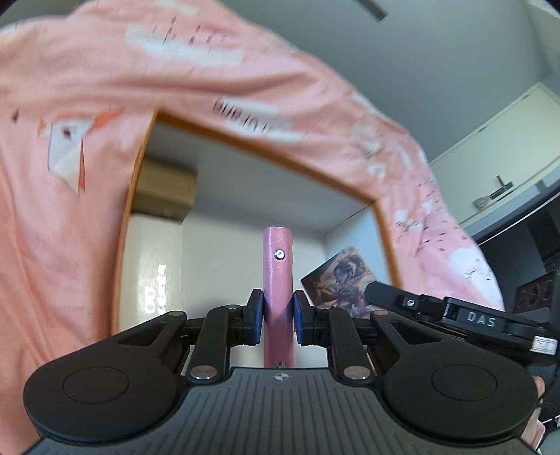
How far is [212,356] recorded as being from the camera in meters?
0.066

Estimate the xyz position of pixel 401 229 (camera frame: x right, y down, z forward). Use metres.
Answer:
(0.320, -0.012, 0.644)

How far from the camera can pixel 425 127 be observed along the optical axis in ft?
6.631

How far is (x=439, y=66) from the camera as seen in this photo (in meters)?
1.504

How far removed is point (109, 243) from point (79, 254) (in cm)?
3.4

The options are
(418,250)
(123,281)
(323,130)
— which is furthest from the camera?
(418,250)

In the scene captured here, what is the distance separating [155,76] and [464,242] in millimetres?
694

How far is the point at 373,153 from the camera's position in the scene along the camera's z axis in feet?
2.183

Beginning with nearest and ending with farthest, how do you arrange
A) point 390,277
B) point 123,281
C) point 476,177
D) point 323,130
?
point 123,281 < point 390,277 < point 323,130 < point 476,177

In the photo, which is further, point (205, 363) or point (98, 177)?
point (98, 177)

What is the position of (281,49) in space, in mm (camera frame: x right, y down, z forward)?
(1, -589, 684)

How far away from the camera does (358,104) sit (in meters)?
0.971

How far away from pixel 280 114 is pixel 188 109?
0.162 m

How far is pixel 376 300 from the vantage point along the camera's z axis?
188 mm

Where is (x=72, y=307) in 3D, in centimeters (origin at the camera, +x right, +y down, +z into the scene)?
(-17.1, 6.0, 15.7)

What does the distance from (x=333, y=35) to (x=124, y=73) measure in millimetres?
1800

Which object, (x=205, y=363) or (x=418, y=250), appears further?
(x=418, y=250)

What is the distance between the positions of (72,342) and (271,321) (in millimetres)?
171

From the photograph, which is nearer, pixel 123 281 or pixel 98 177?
pixel 123 281

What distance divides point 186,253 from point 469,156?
2656mm

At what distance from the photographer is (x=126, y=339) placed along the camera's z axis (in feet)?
0.227

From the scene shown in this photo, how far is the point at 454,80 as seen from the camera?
5.140ft

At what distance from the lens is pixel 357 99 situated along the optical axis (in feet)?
3.281
